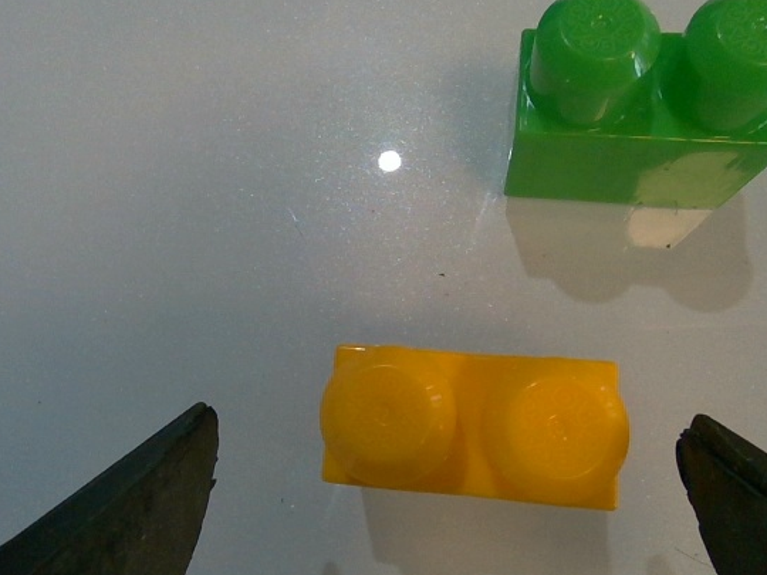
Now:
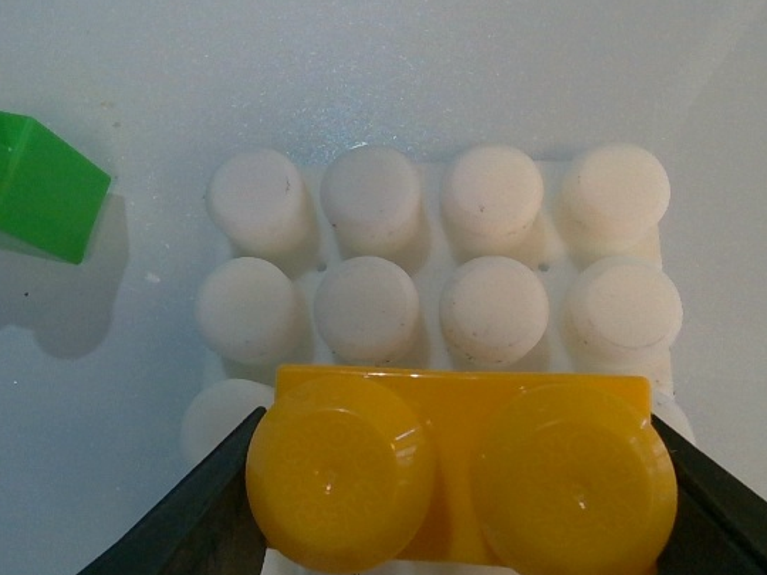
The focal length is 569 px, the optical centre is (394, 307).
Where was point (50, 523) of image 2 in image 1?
out of view
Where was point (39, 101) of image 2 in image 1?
hidden
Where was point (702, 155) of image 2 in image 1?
out of view
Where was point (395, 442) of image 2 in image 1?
moved
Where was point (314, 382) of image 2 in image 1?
moved
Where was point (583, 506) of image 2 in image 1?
moved
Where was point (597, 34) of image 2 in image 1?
out of view
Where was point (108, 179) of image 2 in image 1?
hidden
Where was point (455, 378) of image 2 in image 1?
moved
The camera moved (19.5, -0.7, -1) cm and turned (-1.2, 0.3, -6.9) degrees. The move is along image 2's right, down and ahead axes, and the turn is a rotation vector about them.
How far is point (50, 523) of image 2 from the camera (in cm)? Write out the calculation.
Same point in image 1: out of view, so can't triangulate
Depth ≈ 16.2 cm
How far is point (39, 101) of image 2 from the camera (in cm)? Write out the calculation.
Same point in image 1: hidden, so can't triangulate
Depth ≈ 19.5 cm
